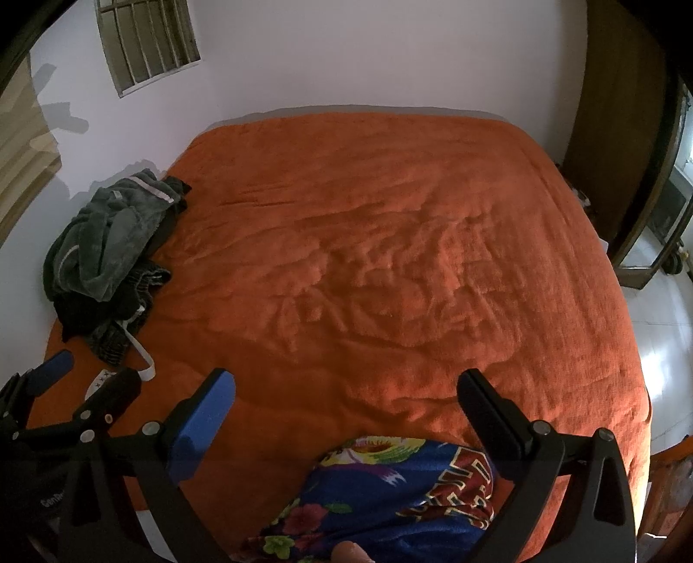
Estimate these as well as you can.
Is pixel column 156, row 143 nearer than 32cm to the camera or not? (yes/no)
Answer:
No.
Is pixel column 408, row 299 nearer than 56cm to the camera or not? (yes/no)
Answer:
Yes.
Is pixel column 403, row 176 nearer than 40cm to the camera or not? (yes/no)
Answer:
No.
